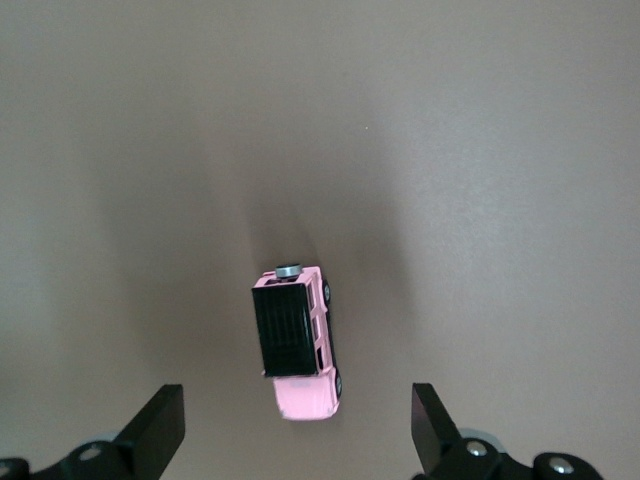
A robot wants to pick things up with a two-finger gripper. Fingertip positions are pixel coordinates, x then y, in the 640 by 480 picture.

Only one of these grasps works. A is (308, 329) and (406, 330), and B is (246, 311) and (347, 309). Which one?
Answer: B

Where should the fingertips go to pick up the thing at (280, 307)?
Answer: [[253, 345], [345, 315]]

